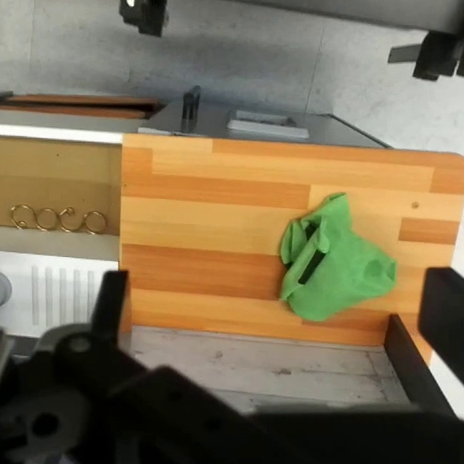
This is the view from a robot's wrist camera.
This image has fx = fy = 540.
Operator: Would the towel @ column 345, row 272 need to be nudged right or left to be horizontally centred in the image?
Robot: Left.
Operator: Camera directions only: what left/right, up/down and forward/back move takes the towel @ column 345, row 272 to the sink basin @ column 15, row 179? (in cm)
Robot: Left by 43.5 cm; up by 12.3 cm; forward by 11.7 cm.
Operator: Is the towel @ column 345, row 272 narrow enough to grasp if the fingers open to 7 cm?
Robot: Nope.
